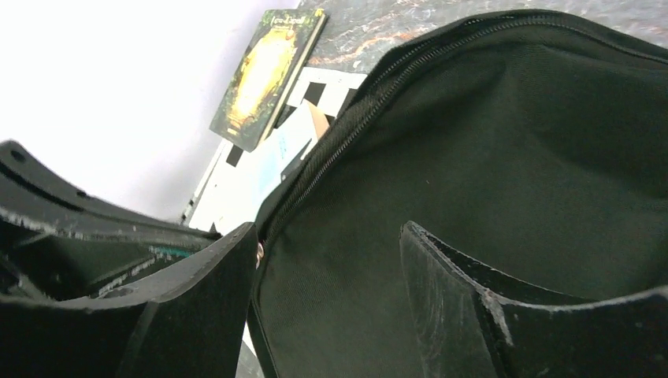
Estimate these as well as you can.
farther from camera (the zip located at [354, 119] vs the surface at [95, 53]):
surface at [95, 53]
the surface at [102, 91] camera depth (centimeters):
48
the surface at [211, 72] vs the surface at [359, 119] nearer:
surface at [359, 119]
the surface at [194, 208] ↔ the zip located at [354, 119] distance (centimeters):
46
the surface at [194, 208] depth (centimeters):
56
farther from lens, the surface at [332, 159] or the surface at [121, 166]:
surface at [121, 166]
